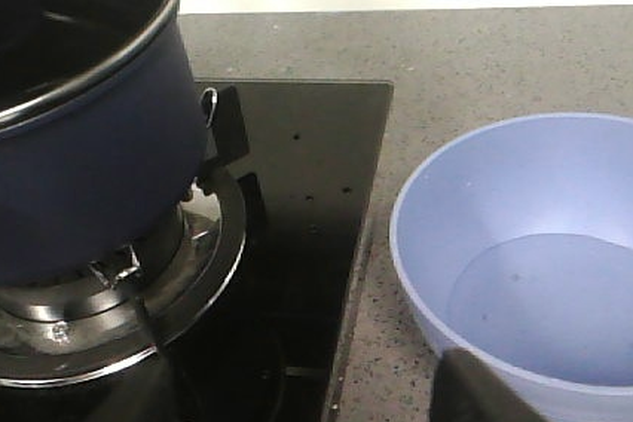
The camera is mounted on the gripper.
Question: If you push the pot at (15, 131) toward the centre of the photo, on which side of it are you, right or left?
Answer: Left

Question: To push the burner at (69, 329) away from the gripper, which side of it should your hand go on, left or right, as seen from the camera?
Answer: Right

